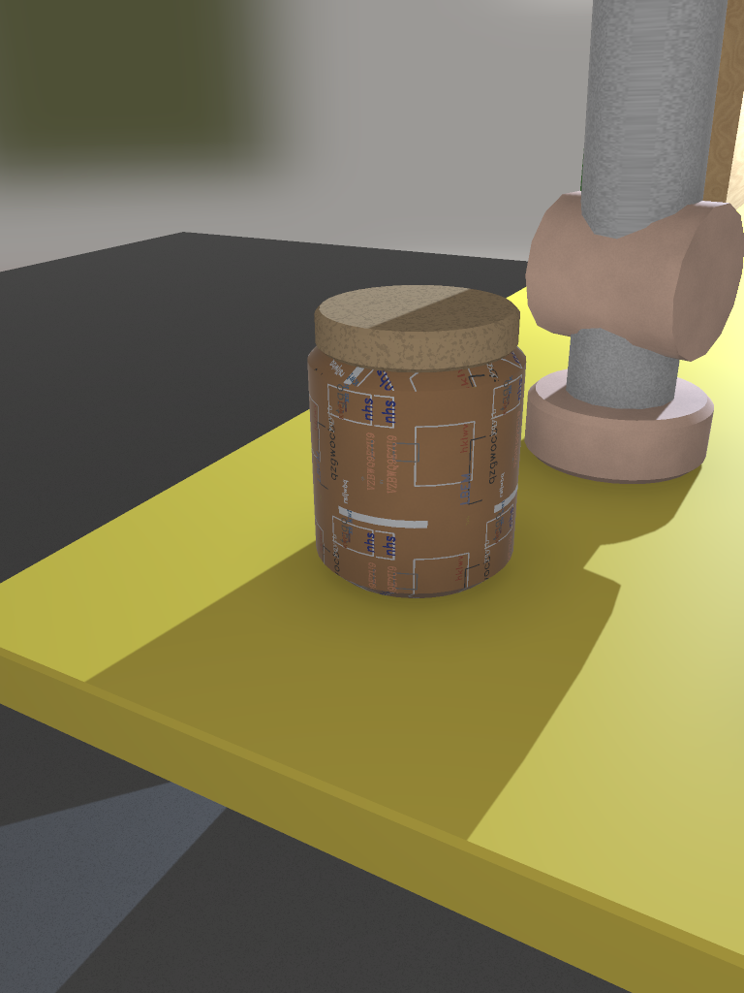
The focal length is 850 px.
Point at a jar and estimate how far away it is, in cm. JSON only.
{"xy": [416, 436], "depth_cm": 31.0}
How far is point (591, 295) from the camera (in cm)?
42.0
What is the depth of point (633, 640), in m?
0.32
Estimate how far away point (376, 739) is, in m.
0.27
